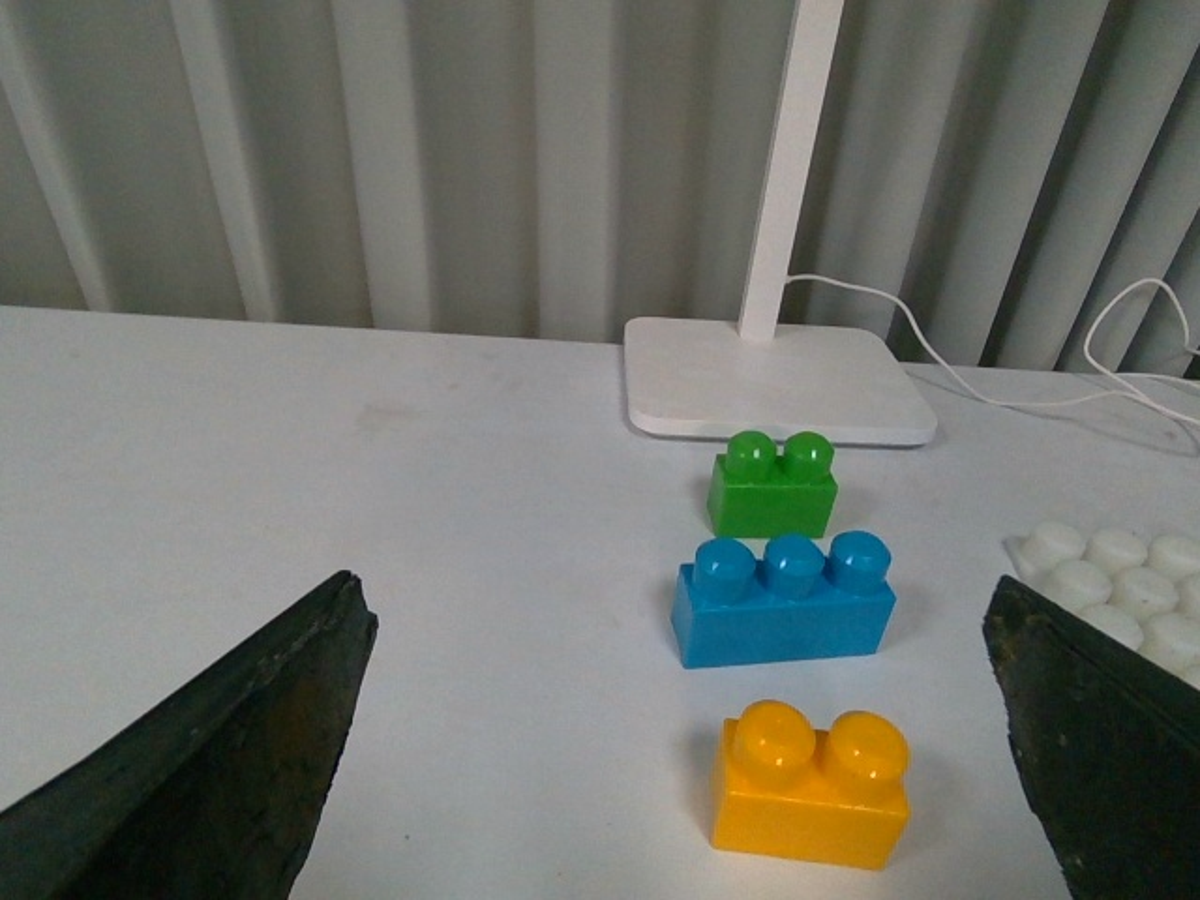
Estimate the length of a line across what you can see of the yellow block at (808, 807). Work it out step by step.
Real span ≈ 4.9 cm
Edge pixels: (802, 860), (818, 731)
Span in pixels = √((818 − 802)² + (860 − 731)²) = 130 px
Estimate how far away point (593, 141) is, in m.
0.593
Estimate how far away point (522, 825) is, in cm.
28.6
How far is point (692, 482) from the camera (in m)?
0.484
